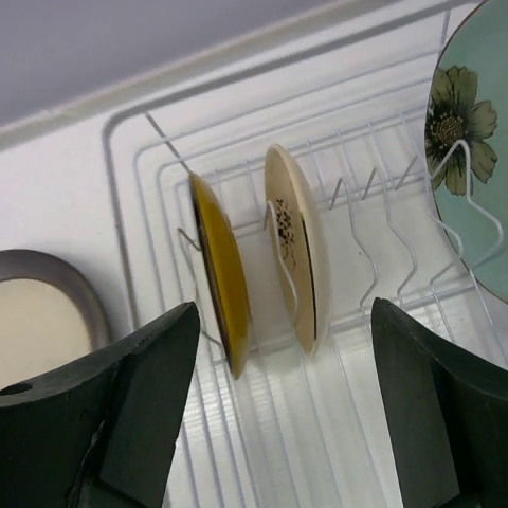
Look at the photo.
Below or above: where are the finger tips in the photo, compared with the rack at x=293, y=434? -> The finger tips appear above the rack at x=293, y=434 in the photo.
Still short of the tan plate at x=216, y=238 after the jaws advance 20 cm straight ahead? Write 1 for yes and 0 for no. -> 0
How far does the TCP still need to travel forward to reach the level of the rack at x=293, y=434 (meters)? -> About 0.027 m, forward only.
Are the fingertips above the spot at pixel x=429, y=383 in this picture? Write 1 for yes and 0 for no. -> 1.
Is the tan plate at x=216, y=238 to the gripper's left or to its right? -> That's left.
